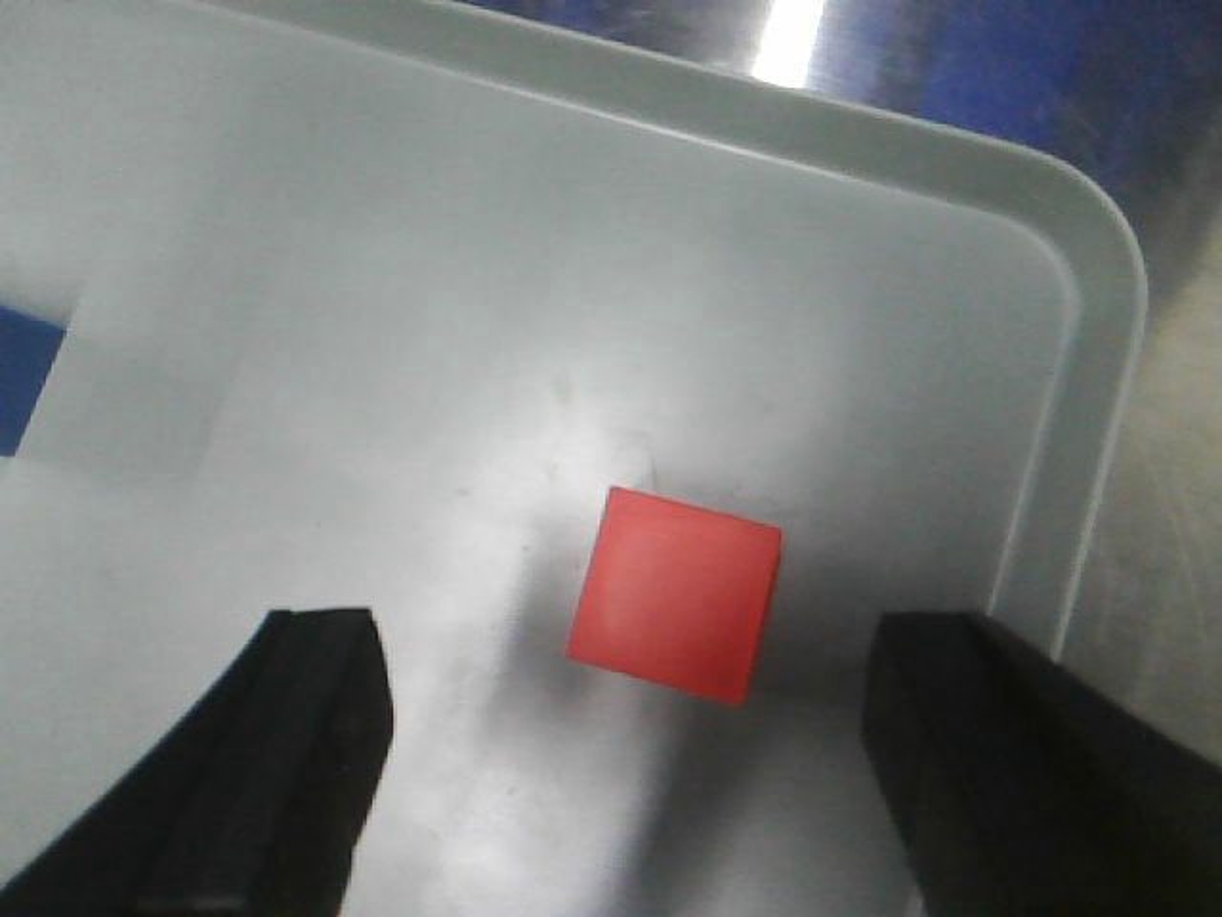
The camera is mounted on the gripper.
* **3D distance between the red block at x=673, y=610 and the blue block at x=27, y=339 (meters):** 0.188
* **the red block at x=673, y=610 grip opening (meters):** 0.034
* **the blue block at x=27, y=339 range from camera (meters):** 0.250
